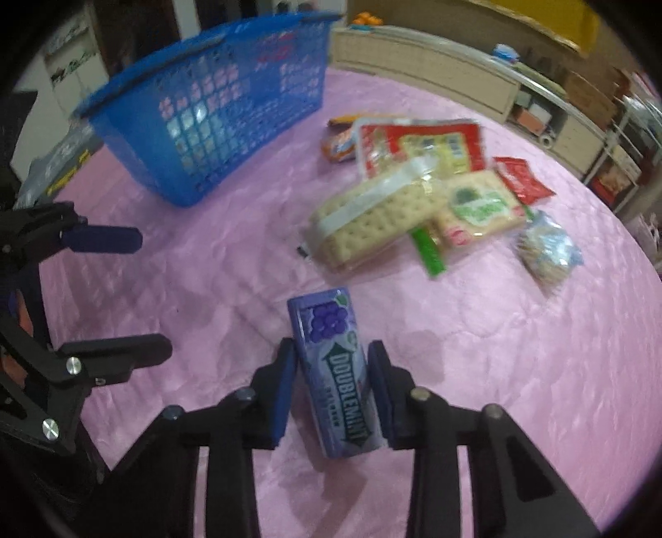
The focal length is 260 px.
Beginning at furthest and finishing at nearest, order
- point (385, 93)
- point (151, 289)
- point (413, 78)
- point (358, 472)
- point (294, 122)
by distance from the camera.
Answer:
point (413, 78) > point (385, 93) > point (294, 122) > point (151, 289) > point (358, 472)

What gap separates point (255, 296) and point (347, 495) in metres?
0.12

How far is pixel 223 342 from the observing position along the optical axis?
123 mm

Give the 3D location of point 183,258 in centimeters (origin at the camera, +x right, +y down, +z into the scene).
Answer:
(-9.9, -1.5, 14.7)

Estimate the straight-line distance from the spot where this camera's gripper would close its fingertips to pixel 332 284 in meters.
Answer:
0.04

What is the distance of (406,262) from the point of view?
0.476 ft

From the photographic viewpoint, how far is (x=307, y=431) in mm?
105

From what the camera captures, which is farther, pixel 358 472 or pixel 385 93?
pixel 385 93

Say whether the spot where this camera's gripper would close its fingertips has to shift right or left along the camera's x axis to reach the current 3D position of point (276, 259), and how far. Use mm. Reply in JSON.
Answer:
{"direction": "left", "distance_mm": 34}

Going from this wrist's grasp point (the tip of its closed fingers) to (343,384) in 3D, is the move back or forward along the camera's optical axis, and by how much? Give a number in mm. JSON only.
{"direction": "back", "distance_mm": 30}

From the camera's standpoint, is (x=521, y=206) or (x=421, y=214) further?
(x=521, y=206)

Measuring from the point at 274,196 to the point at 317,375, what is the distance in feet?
0.41

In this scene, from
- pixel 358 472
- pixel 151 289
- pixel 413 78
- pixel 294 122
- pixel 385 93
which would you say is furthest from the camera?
pixel 413 78

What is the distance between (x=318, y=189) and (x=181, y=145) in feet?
0.36

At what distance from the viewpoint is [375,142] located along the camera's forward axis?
0.521 feet

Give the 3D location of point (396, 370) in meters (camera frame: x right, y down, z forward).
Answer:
(0.025, 0.035, 0.093)

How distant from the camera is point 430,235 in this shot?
154mm

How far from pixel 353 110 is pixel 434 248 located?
193mm

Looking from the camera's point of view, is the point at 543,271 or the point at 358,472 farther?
the point at 543,271

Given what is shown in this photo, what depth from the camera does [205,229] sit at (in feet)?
0.52

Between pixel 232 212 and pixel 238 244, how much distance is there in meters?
0.03

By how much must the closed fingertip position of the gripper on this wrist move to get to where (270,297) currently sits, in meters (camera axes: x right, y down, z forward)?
(-0.034, -0.028, 0.005)

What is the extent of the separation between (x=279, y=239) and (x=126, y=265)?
0.12 metres

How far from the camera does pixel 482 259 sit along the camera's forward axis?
0.479 feet

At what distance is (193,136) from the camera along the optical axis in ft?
0.48

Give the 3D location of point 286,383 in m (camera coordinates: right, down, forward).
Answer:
(-0.017, 0.038, 0.089)

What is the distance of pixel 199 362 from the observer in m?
0.12
